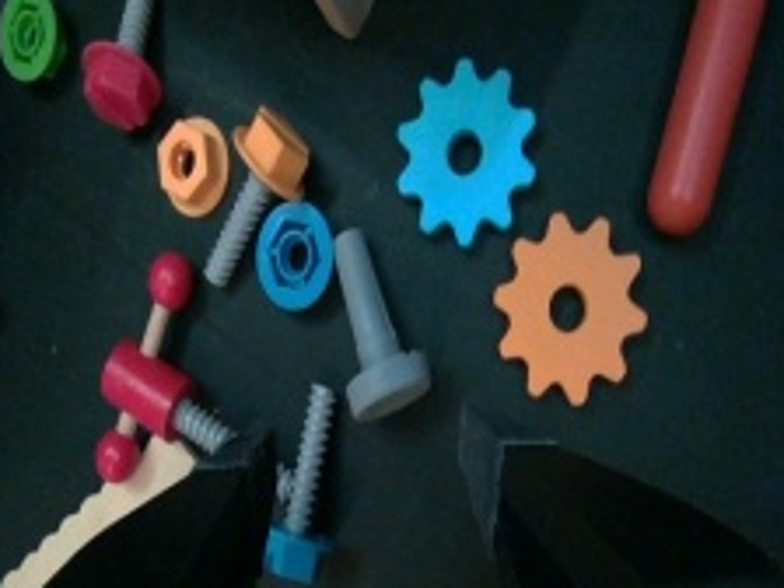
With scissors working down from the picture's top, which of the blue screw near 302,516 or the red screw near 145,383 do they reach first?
the red screw
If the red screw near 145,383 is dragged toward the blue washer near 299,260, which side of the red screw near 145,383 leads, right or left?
right
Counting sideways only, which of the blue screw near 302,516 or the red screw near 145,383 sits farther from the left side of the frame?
the blue screw
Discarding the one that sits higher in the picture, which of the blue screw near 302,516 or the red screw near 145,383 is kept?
the blue screw
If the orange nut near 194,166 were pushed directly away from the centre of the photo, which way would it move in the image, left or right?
left
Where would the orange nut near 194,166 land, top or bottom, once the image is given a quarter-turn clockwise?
top
